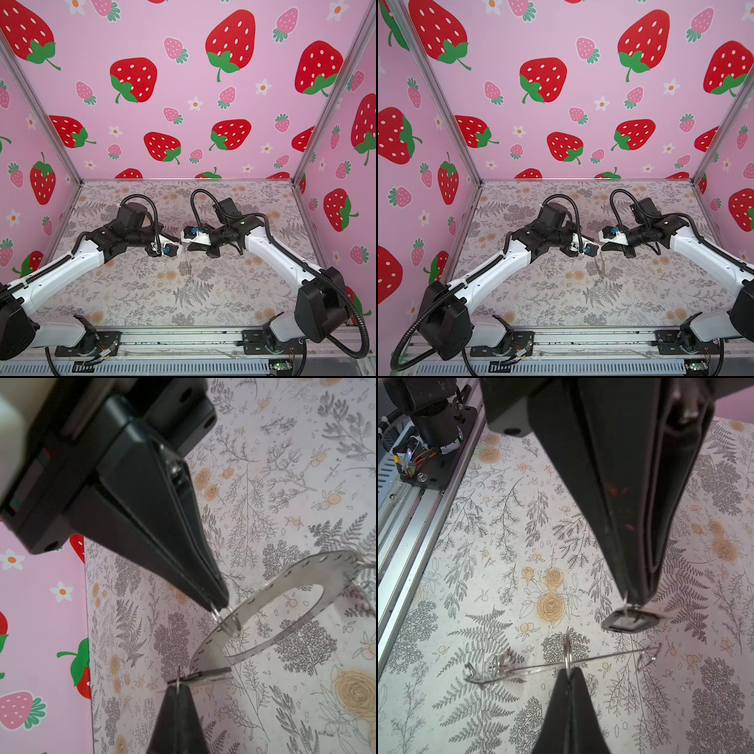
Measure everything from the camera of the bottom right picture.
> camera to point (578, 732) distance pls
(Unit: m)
0.062 m
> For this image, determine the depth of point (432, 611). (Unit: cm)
27.9 cm
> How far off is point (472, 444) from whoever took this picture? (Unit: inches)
15.6 in
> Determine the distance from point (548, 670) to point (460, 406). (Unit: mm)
481 mm
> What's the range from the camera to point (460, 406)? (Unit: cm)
41.5 cm
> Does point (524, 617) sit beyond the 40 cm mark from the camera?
no
